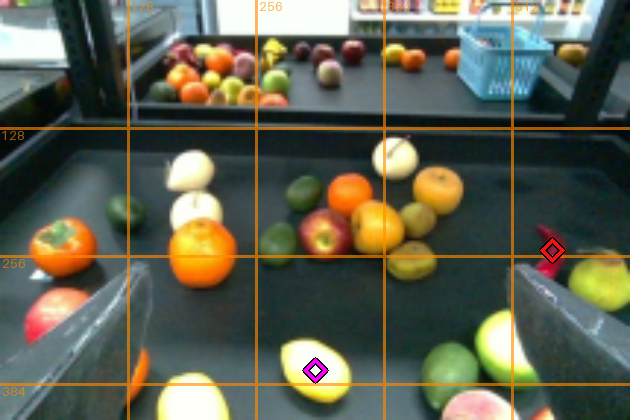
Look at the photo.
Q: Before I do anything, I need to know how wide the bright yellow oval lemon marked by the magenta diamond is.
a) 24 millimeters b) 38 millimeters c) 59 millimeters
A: c
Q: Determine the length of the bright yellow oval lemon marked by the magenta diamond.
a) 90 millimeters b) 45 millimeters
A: a
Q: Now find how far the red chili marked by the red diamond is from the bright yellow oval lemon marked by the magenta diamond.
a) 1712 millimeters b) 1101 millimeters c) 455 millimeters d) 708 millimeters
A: c
